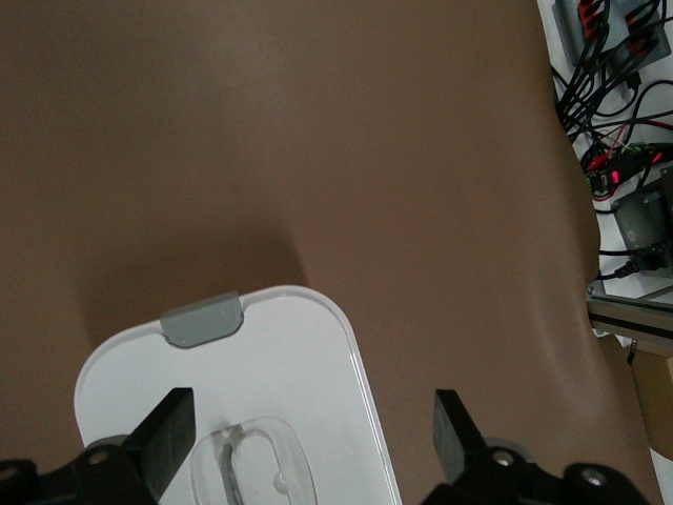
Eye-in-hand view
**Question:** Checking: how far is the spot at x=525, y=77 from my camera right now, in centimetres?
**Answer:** 55.2 centimetres.

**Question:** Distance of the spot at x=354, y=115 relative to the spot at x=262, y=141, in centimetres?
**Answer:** 12.0 centimetres.

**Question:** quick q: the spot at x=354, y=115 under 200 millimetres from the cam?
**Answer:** No.

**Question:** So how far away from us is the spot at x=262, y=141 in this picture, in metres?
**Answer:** 0.493 metres.

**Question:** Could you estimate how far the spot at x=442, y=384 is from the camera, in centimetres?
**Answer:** 54.1 centimetres.

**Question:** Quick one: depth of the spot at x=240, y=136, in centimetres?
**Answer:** 48.9 centimetres.

